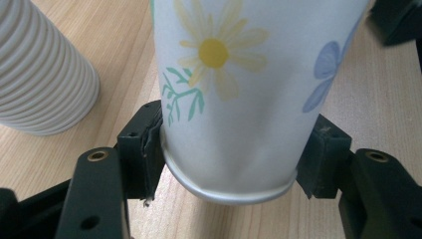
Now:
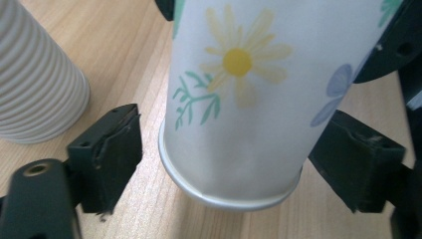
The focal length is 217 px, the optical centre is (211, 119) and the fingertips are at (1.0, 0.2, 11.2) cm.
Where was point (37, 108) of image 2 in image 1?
[51, 99]
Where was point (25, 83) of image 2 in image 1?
[37, 75]
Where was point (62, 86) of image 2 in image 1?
[72, 77]
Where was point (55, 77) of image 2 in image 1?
[65, 69]
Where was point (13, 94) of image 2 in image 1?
[28, 86]
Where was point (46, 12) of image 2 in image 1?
[52, 5]
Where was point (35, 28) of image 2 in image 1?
[42, 21]
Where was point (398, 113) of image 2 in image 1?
[418, 91]
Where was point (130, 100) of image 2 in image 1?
[139, 89]
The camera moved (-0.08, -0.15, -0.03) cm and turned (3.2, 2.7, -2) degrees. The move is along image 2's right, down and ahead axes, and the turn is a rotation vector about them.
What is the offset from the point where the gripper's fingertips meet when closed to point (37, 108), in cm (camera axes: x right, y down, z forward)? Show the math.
In image 1: (51, 99)
Lens distortion: small
With the camera's turn undone = (51, 99) rotated by (-3.2, -2.7, 2) degrees = (36, 105)
Shift in y = 105 - 108 = -3 px, too small to triangulate
Depth: about 13.3 cm
Right of the camera = (x - centre x) * depth / focal length = (37 - 211) * 13.3 / 217 = -10.7 cm
Down from the camera = (y - centre y) * depth / focal length = (108 - 119) * 13.3 / 217 = -0.7 cm
From the fingertips = (right, down, depth) - fingertips = (-10.7, -0.7, 13.3) - (1.0, 0.2, 11.2) = (-11.7, -0.9, 2.1) cm
Between the fingers? no
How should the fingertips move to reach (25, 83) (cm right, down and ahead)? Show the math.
In image 1: (37, 75)
Lens distortion: small
With the camera's turn undone = (37, 75) rotated by (-3.2, -2.7, 2) degrees = (23, 80)
Shift in y = 80 - 83 = -3 px, too small to triangulate
Depth: about 12.0 cm
Right of the camera = (x - centre x) * depth / focal length = (25 - 211) * 12.0 / 217 = -10.3 cm
Down from the camera = (y - centre y) * depth / focal length = (83 - 119) * 12.0 / 217 = -2.0 cm
From the fingertips = (right, down, depth) - fingertips = (-10.3, -2.0, 12.0) - (1.0, 0.2, 11.2) = (-11.3, -2.2, 0.8) cm
Between the fingers? no
